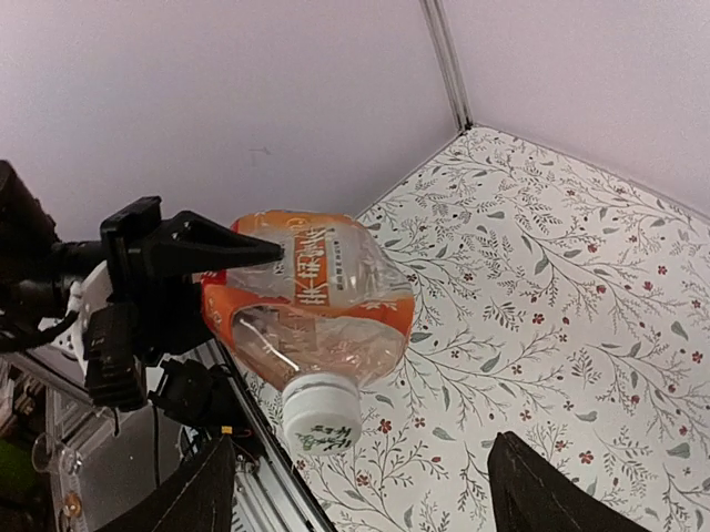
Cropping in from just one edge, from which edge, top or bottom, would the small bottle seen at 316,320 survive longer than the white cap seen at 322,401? Bottom
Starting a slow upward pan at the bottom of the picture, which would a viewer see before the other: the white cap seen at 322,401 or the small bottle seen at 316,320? The white cap
